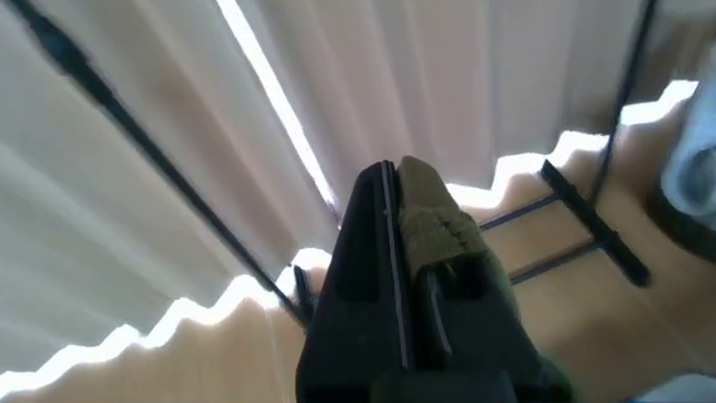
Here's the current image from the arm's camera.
Can you tell how far the surface at [256, 389] is from the camera (inches)?
about 39.2 inches
Of the two, the surface at [44, 40] and the surface at [204, 350], which one is farther back?
the surface at [204, 350]
Next: the surface at [138, 248] or the surface at [314, 105], which is closer to the camera?
the surface at [314, 105]
Farther one, the surface at [584, 338] or the surface at [695, 168]?
the surface at [584, 338]
what's the real distance the surface at [314, 105] to the surface at [256, 389]
[inches]
about 27.3 inches
How far do you reckon the surface at [584, 338] is from the surface at [695, 168] (inches)?
about 16.6 inches
